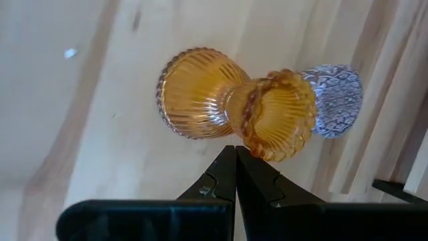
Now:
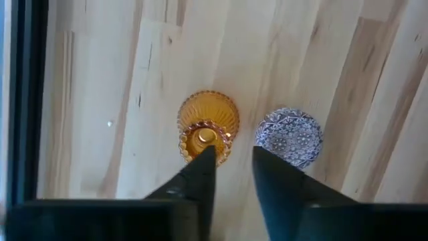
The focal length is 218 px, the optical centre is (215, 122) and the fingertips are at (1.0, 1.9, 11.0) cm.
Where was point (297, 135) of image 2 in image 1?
[346, 94]
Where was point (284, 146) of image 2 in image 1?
[334, 107]
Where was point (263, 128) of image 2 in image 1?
[318, 83]
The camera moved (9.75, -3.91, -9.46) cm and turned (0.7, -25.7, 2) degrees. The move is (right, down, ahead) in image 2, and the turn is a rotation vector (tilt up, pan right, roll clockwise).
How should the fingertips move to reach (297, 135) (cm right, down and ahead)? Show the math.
Match in image 1: (346, 94)
Lens distortion: small
With the camera's turn undone = (346, 94) rotated by (-0.7, 25.7, -2) degrees = (544, 72)
Shift in x = 544 − 297 = 247 px
Pixels from centre = 544 − 215 = 329 px
Depth = (focal length × move right − pixels from centre × move ahead) / shift = (218 × 9.75 − 329 × (-9.46)) / 247 = (2125.5 − (-3112.34)) / 247 = 5237.84 / 247 = 21.2 cm
Right of the camera = (x − centre x) × depth / focal length = (297 − 215) × 21.2 / 218 = 8.0 cm
Down from the camera = (y − centre y) × depth / focal length = (135 − 122) × 21.2 / 218 = 1.3 cm
Offset = (right, down, depth) − fingertips = (8.0, 1.3, 21.2) − (1.0, 1.9, 11.0) = (7.0, -0.6, 10.2) cm
Between the fingers? no
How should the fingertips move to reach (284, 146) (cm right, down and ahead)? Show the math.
Match in image 1: (334, 107)
Lens distortion: small
With the camera's turn undone = (334, 107) rotated by (-0.7, 25.7, -2) degrees = (517, 94)
Shift in x = 517 − 284 = 233 px
Pixels from centre = 517 − 215 = 302 px
Depth = (focal length × move right − pixels from centre × move ahead) / shift = (218 × 9.75 − 302 × (-9.46)) / 233 = (2125.5 − (-2856.92)) / 233 = 4982.42 / 233 = 21.4 cm
Right of the camera = (x − centre x) × depth / focal length = (284 − 215) × 21.4 / 218 = 6.8 cm
Down from the camera = (y − centre y) × depth / focal length = (146 − 122) × 21.4 / 218 = 2.4 cm
Offset = (right, down, depth) − fingertips = (6.8, 2.4, 21.4) − (1.0, 1.9, 11.0) = (5.8, 0.5, 10.4) cm
Between the fingers? no
